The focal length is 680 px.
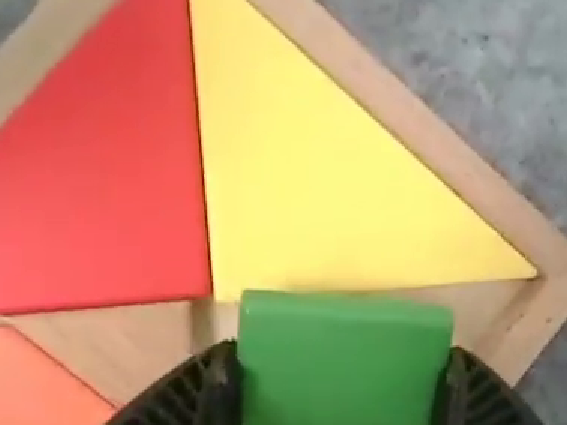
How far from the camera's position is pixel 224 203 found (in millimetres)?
136

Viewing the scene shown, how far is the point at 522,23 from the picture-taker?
15.4cm

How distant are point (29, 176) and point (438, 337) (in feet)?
0.265

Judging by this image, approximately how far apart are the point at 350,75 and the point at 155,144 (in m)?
0.042

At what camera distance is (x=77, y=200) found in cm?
13.1

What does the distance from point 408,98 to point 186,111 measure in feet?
0.150

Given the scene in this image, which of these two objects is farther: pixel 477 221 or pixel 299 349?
pixel 477 221

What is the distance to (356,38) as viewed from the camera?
148mm

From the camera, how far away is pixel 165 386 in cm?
10.8

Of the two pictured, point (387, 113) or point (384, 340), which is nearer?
point (384, 340)

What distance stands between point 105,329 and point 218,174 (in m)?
0.037

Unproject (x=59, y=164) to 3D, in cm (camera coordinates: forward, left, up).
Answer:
(13.1, 4.2, 0.9)

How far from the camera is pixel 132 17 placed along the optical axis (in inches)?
5.33

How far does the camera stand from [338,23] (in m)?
0.140

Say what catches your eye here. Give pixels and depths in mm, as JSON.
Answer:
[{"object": "yellow triangle", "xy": [309, 185], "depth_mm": 138}]

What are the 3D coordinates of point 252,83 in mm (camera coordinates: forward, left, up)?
(138, 6, 26)

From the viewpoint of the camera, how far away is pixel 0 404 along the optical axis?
126 mm
